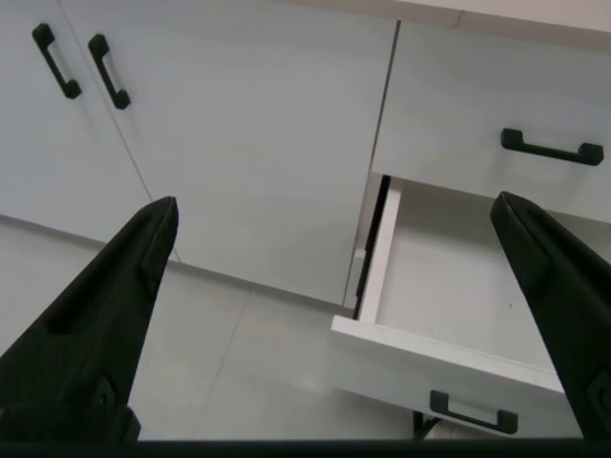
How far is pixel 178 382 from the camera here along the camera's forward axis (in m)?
0.898

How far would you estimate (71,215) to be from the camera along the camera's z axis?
2.976 ft

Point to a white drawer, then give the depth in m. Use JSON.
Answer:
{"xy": [461, 305], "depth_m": 0.629}

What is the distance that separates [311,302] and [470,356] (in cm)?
62.5

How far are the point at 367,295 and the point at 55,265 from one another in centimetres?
90.7

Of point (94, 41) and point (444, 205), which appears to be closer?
point (94, 41)

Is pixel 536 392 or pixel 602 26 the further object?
pixel 536 392

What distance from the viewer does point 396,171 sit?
52.6 cm

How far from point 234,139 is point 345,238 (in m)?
0.240

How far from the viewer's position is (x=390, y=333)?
1.395 ft

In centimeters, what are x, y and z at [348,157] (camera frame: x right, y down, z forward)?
(5.5, -9.2, 52.9)

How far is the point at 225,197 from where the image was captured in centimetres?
68.0

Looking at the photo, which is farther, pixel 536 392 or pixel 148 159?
pixel 148 159

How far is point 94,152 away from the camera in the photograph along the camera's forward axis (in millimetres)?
688

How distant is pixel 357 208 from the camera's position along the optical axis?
0.604m

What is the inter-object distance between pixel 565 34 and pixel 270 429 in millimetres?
819

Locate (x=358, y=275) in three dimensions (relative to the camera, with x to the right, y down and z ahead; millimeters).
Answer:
(97, 85, 756)

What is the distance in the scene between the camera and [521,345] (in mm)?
594
